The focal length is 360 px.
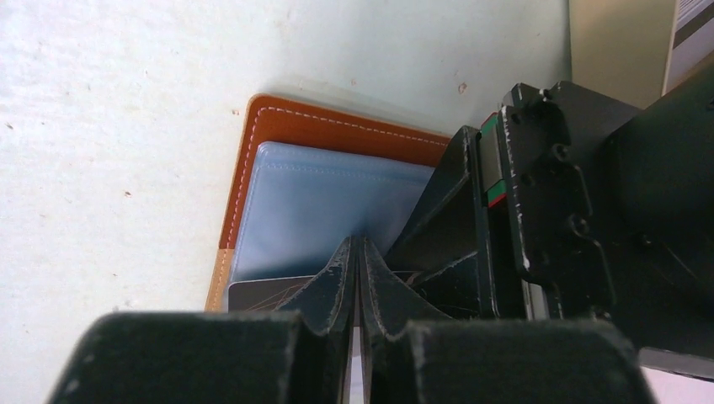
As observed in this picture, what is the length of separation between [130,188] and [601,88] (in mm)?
175

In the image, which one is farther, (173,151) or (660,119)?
(173,151)

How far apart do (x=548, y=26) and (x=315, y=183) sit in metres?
0.114

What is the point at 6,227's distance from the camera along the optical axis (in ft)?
0.346

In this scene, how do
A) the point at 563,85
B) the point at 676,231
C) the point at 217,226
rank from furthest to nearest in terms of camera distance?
the point at 217,226
the point at 563,85
the point at 676,231

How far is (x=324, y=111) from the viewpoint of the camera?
0.407 feet

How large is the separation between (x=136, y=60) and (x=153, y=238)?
0.059m

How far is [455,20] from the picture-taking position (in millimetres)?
129

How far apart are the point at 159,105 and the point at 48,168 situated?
0.117 ft

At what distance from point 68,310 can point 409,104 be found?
0.143 metres

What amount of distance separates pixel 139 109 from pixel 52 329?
0.287 feet

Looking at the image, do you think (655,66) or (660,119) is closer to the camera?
(660,119)

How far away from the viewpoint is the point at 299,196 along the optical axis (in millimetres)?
134

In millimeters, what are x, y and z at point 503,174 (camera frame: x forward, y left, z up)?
(93, -37, 7)

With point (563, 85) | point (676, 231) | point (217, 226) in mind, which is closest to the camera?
point (676, 231)

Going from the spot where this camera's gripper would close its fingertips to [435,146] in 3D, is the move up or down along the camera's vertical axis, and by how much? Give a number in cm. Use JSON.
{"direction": "up", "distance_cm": 4.0}

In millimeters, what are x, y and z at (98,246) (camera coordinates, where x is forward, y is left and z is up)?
(119, 86, -15)

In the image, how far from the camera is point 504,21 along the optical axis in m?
0.137

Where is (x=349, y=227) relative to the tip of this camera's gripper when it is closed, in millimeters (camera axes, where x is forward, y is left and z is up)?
(1, 3, 6)

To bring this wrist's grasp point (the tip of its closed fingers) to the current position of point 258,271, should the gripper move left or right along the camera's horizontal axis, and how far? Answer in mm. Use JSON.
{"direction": "left", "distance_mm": 38}

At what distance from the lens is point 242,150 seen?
0.120 m

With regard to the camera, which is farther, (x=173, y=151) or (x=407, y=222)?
(x=407, y=222)

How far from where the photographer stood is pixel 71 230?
113mm

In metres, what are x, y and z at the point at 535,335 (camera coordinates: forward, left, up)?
(0.032, -0.016, -0.012)

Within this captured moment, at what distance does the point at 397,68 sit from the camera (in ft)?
0.424

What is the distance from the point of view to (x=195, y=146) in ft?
0.379

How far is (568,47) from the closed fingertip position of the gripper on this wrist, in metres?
0.124
